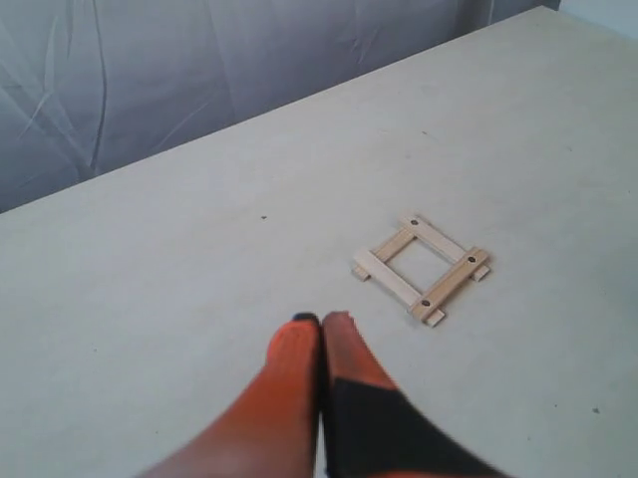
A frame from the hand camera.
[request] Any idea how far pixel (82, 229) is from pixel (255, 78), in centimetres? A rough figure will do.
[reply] 40 cm
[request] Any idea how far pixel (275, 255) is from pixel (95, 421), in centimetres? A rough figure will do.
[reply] 23 cm
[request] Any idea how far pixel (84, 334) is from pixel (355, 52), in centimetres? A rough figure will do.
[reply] 67 cm
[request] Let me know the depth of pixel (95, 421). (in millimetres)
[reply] 423 mm
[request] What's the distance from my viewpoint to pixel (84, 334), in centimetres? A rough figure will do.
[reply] 49 cm
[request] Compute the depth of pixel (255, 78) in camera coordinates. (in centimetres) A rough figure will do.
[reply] 84 cm
